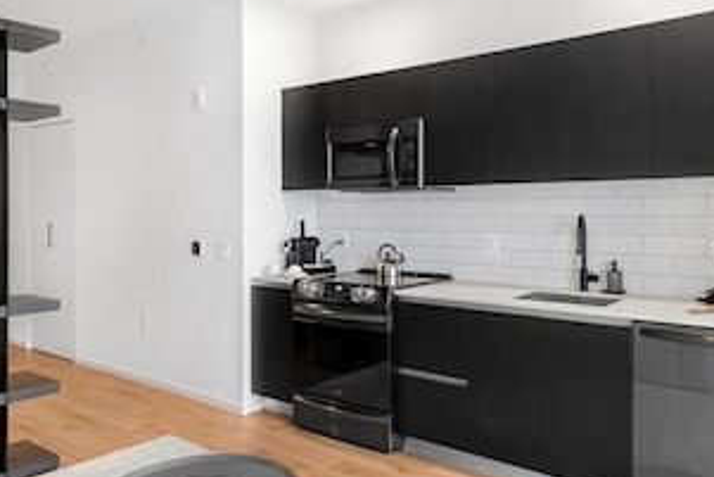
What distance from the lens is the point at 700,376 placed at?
2.46 m

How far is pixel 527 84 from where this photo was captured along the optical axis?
126 inches

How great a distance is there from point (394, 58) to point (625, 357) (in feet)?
8.15

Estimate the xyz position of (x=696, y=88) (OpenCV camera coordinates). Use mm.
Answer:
(1527, -673, 2659)

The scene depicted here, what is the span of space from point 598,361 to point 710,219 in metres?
0.92

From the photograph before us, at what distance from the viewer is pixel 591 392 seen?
2771 mm

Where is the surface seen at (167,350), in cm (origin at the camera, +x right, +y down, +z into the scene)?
(-141, 82, 485)

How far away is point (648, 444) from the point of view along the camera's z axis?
8.61 ft

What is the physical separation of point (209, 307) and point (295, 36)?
204cm

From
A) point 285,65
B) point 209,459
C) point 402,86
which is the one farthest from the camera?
point 285,65

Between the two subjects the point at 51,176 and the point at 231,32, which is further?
the point at 51,176

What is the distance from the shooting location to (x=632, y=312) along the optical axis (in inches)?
107

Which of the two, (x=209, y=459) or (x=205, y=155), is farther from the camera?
(x=205, y=155)

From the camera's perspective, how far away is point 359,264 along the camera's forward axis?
176 inches

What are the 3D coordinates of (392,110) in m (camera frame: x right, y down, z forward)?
(0.23, -0.80, 3.78)

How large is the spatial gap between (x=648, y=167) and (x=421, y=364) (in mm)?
1544

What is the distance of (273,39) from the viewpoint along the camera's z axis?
4.37 metres

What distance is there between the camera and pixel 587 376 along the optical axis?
9.11 feet

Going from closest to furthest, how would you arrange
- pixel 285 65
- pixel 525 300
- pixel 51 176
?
1. pixel 525 300
2. pixel 285 65
3. pixel 51 176

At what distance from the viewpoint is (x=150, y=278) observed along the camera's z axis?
4982 millimetres

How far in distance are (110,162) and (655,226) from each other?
13.9 feet

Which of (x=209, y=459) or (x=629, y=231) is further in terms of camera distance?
(x=629, y=231)

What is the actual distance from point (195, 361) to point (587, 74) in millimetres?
3282
